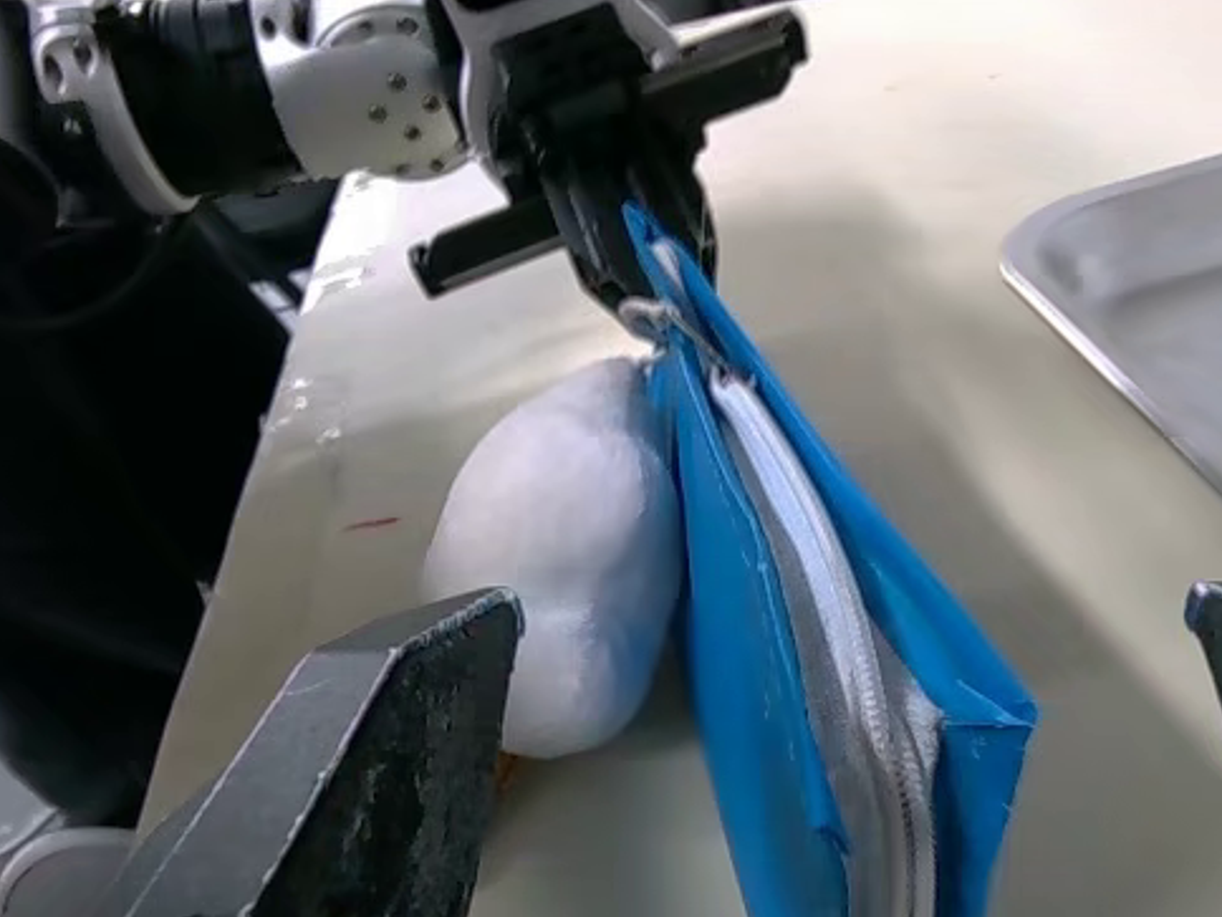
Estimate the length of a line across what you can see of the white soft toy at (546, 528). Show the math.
Physical size ≈ 6.7 cm
Edges: (516, 406), (600, 745)
Size in pixels = √((600 − 516)² + (745 − 406)²) = 349 px
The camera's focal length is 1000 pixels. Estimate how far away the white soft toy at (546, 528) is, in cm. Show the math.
Depth = focal length × physical size / size in pixels = 1000 × 6.7 / 349 = 19.2 cm
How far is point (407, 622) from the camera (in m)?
0.083
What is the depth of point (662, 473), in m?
0.188
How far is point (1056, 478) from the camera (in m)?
0.248
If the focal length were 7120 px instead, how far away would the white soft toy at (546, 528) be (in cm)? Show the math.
Depth = focal length × physical size / size in pixels = 7120 × 6.7 / 349 = 136.7 cm
